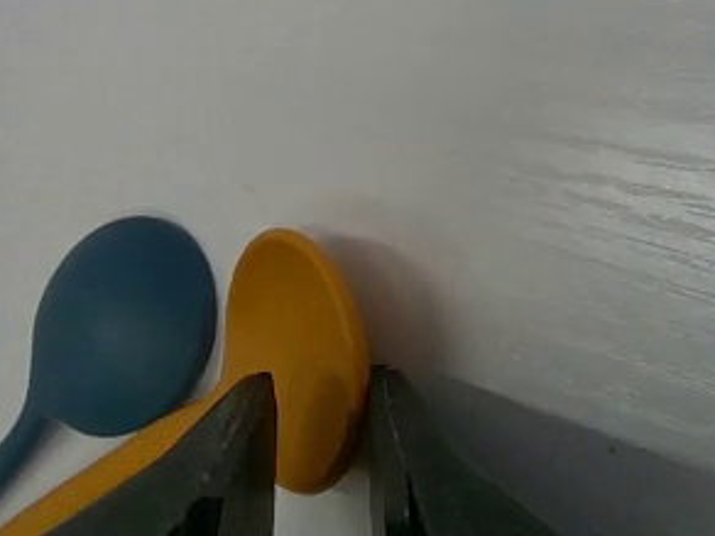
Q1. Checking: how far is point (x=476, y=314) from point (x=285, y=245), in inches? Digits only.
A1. 1.3

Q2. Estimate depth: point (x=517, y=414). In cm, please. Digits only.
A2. 13.4

